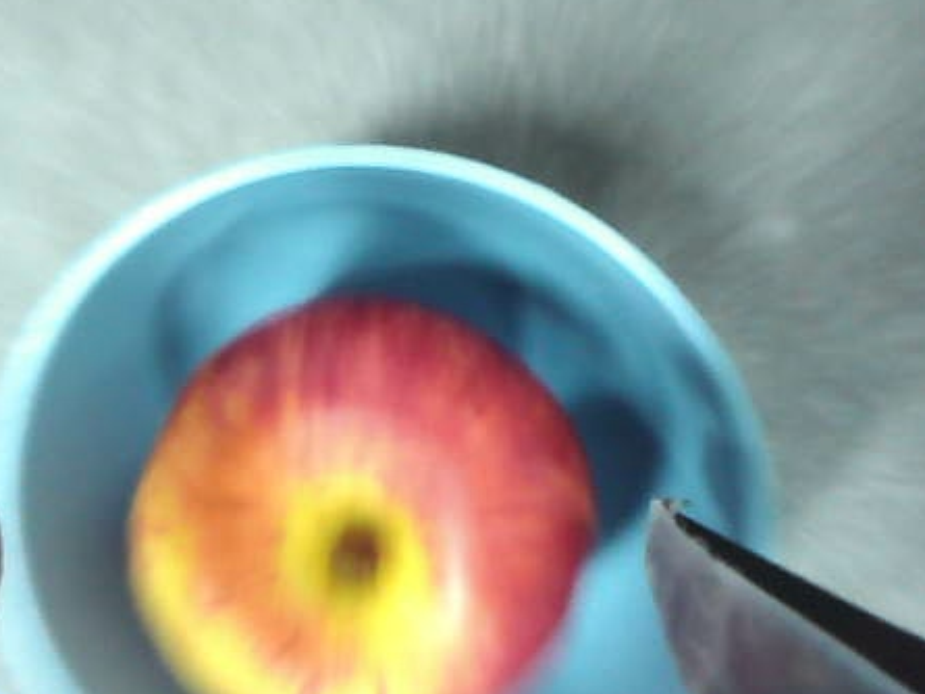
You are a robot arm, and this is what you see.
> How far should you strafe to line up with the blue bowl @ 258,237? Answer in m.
0.014 m left.
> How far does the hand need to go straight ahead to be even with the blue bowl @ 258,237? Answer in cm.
Approximately 5.0 cm.
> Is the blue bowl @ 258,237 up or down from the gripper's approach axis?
Up.
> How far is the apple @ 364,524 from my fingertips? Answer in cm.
Approximately 1.1 cm.
